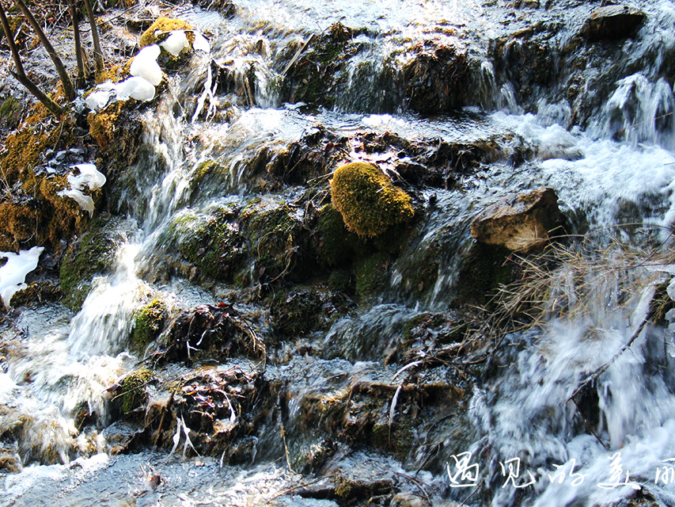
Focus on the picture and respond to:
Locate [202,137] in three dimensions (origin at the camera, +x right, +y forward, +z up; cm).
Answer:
(-171, 683, 147)

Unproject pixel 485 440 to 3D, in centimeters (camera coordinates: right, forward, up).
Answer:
(96, 352, -121)

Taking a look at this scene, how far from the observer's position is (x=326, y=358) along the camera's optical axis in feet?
14.9

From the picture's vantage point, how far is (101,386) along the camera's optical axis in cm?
464

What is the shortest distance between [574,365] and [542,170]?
217cm

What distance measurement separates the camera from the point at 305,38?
7799 millimetres

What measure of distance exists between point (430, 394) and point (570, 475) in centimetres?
101

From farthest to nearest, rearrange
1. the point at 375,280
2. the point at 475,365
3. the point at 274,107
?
the point at 274,107
the point at 375,280
the point at 475,365

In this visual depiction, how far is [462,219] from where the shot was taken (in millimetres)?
4664

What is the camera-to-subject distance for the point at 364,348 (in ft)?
14.6

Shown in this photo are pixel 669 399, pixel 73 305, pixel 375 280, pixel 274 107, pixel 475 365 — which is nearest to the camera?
pixel 669 399

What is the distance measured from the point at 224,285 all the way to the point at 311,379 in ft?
4.84

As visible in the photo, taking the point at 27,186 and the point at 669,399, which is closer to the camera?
the point at 669,399

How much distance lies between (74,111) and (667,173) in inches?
273

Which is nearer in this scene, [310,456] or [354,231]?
[310,456]

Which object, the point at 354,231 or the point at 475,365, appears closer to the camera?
the point at 475,365

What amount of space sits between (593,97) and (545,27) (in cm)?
141

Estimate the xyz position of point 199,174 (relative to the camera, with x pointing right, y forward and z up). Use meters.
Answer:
(-1.59, 6.22, 0.91)

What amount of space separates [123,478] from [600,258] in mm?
3766

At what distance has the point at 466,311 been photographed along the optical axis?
428 centimetres

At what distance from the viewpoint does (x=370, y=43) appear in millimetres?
7433

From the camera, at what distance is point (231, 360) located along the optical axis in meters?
4.61

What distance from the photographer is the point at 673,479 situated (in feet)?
9.70
